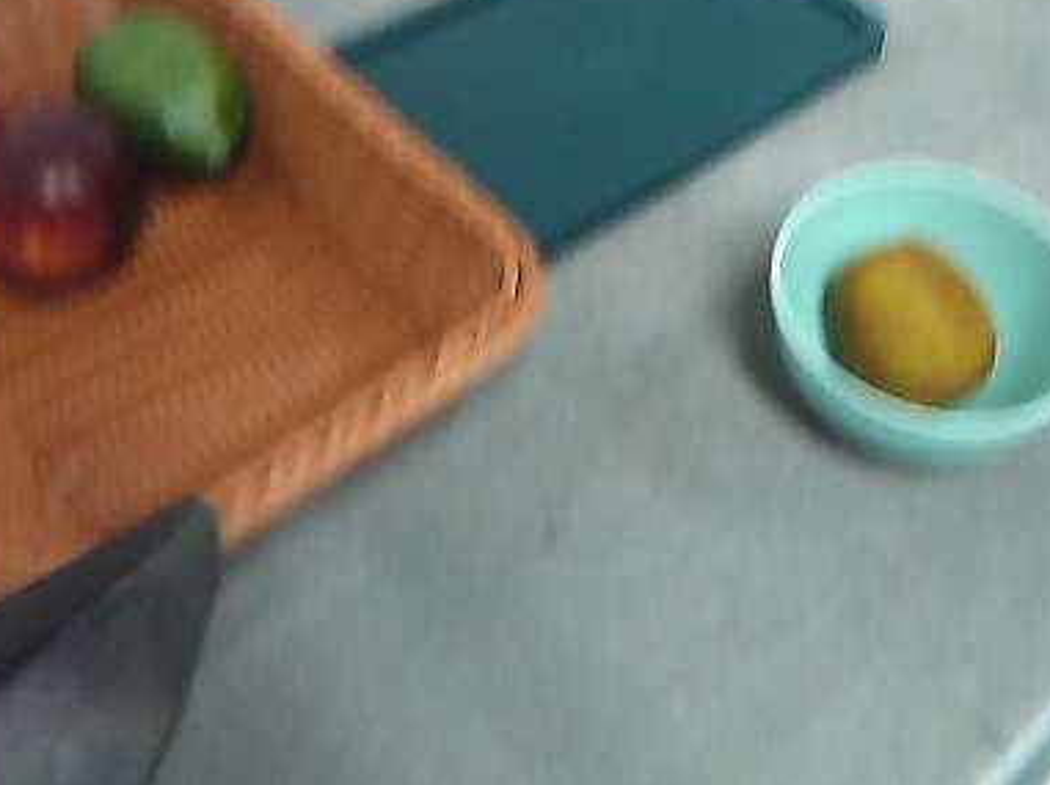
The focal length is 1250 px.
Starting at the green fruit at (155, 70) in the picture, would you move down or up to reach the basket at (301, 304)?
down
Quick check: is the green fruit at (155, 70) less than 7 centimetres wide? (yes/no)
Yes
